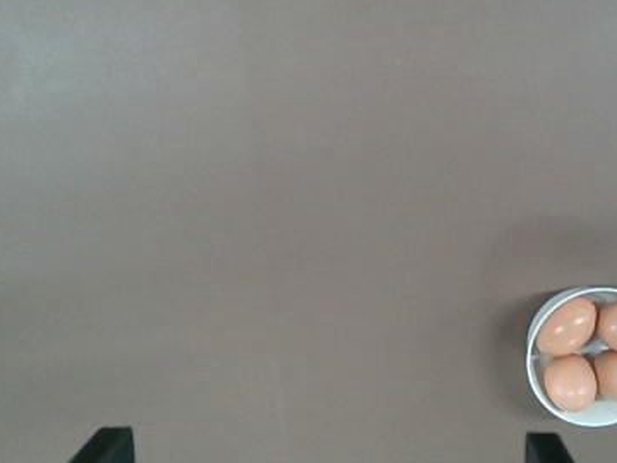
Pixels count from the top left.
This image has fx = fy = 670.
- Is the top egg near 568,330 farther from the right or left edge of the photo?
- Left.
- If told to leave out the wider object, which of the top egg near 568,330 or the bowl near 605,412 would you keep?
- The top egg.
